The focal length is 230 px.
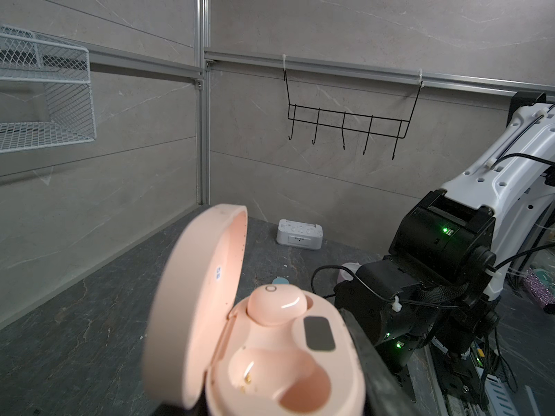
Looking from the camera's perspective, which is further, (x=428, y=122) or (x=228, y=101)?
(x=228, y=101)

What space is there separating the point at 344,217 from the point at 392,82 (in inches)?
15.97

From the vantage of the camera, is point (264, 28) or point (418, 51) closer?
point (418, 51)

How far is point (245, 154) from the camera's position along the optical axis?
836mm

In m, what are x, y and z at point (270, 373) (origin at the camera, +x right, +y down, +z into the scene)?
(-0.002, 0.043, 0.066)

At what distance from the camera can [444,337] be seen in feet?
1.436

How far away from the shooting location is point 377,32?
1.925 ft

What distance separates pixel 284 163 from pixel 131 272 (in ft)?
1.694

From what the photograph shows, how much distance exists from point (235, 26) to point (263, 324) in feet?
2.751

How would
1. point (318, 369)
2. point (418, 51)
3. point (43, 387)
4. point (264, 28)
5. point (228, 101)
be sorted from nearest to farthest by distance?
1. point (318, 369)
2. point (43, 387)
3. point (418, 51)
4. point (264, 28)
5. point (228, 101)

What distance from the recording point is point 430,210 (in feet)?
0.784

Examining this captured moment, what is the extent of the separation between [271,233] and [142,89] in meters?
0.507

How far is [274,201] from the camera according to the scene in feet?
2.834

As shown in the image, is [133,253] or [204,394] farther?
[133,253]

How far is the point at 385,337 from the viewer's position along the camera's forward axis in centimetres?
21.4

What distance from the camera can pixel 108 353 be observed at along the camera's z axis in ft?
1.294

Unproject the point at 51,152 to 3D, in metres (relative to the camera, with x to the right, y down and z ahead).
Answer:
(-0.422, -0.098, 0.450)

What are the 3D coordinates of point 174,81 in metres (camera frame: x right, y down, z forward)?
(-0.299, -0.347, 0.681)

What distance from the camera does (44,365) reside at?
37.1cm

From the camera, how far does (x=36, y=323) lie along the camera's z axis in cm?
42.6

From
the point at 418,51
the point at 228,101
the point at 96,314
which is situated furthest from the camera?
the point at 228,101

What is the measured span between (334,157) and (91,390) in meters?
0.708

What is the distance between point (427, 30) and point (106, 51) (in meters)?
0.735
